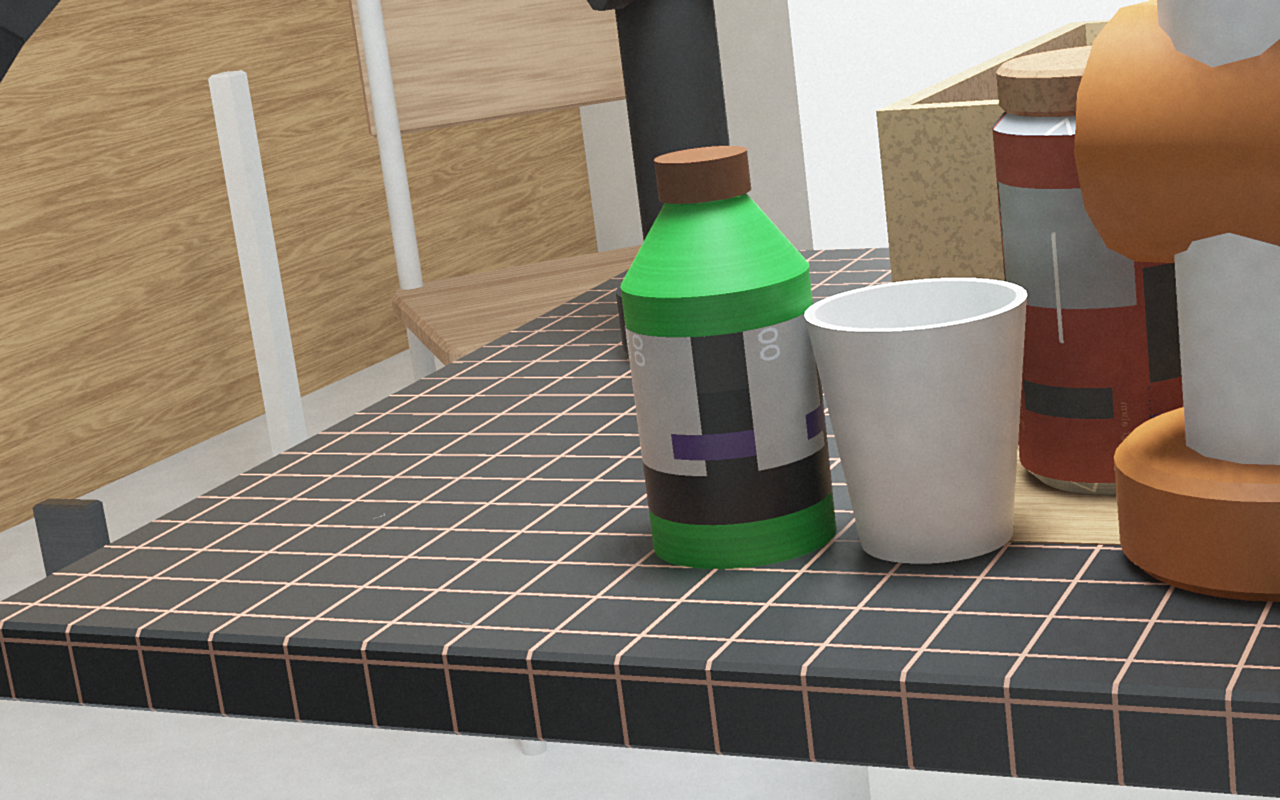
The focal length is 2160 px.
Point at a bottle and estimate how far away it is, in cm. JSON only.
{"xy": [725, 374], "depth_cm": 67.9}
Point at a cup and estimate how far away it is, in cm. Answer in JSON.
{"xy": [925, 411], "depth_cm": 65.6}
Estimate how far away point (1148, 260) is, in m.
0.646
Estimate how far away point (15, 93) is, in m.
3.490
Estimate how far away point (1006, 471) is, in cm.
67.5
